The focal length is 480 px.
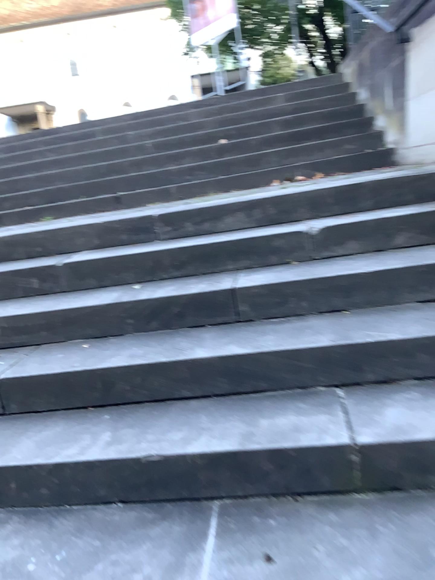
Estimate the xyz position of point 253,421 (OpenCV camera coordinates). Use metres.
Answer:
(0.11, 0.41, 1.44)

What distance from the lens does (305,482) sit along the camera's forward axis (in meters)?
1.28

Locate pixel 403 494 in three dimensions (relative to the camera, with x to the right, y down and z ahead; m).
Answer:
(0.48, 0.54, 1.25)

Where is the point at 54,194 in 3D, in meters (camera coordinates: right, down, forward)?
(-1.50, -0.82, 4.49)

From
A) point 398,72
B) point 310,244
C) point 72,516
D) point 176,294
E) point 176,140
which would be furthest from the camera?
point 176,140

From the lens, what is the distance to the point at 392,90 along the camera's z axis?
3951 millimetres

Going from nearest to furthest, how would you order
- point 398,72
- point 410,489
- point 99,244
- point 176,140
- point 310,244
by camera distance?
point 410,489, point 310,244, point 99,244, point 398,72, point 176,140

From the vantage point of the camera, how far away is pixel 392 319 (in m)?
1.69

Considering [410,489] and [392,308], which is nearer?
[410,489]

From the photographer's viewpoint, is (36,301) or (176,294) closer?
(176,294)

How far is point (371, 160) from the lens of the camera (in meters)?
3.57

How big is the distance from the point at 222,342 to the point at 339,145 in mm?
2947

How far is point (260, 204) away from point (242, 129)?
8.44ft

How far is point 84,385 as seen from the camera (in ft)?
5.56

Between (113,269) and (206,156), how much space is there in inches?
97.4

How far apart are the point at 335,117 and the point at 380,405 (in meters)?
3.69

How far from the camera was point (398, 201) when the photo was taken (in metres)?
2.23

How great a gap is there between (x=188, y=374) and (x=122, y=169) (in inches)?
136

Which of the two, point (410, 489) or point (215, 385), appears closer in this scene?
point (410, 489)

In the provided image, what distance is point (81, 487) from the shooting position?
1396 mm

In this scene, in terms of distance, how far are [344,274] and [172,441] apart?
2.91 feet

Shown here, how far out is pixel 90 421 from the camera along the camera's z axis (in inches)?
63.4

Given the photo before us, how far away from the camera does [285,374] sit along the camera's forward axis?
1564 mm
